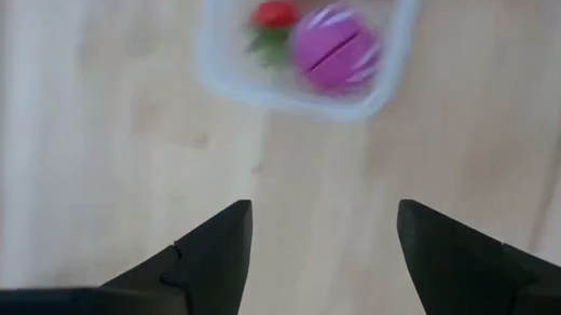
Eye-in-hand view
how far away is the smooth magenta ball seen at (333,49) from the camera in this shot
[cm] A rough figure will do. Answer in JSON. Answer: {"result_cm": 19}
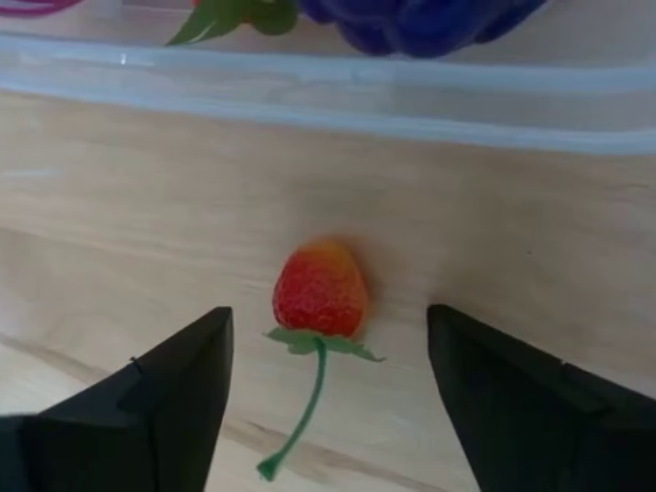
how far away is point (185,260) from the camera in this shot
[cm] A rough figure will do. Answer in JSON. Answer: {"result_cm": 12}
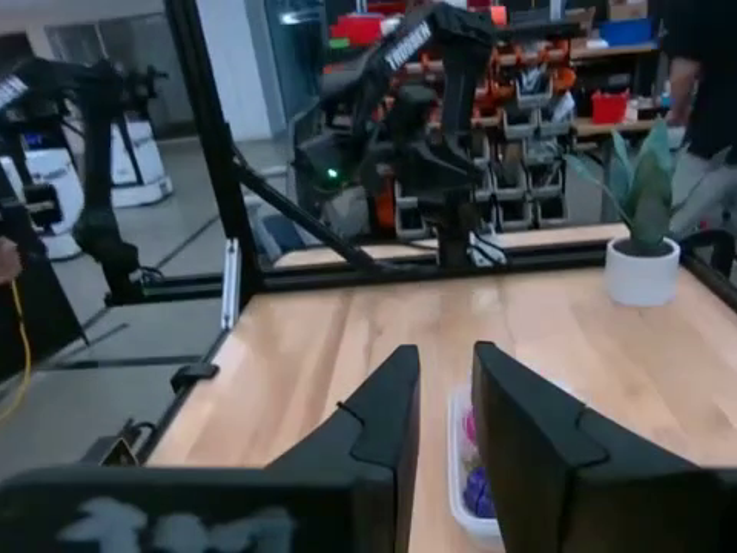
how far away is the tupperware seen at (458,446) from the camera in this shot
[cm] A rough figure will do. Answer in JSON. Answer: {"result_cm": 44}
